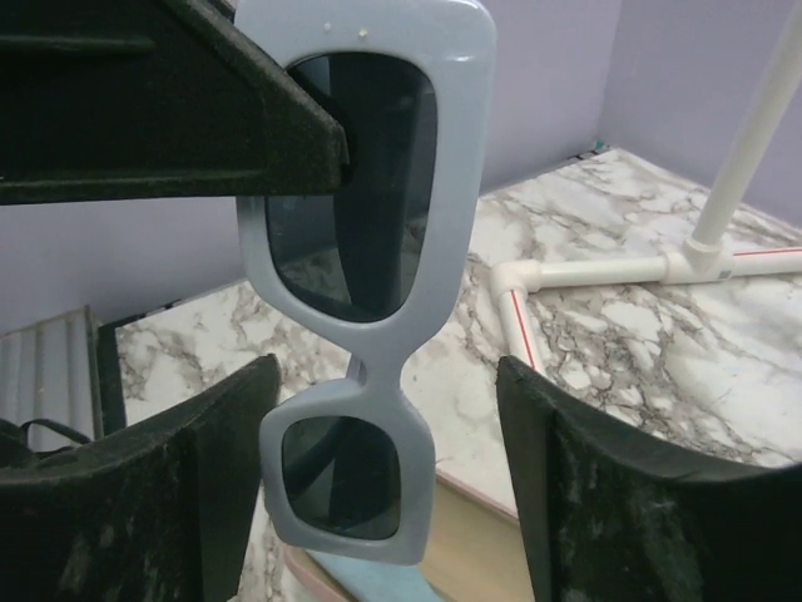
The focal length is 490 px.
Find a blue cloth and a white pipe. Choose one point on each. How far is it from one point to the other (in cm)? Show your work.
Blue cloth: at (371, 582), depth ≈ 28.9 cm
White pipe: at (781, 78), depth ≈ 35.8 cm
Offset in the image plane ≈ 44.5 cm
Depth offset = 35.8 − 28.9 = 6.9 cm
Total distance = √(offset in the image plane² + depth offset²) = √(44.5² + 6.9²) = 45.0 cm
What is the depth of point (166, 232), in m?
0.53
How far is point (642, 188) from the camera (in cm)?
63.6
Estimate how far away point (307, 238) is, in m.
0.10
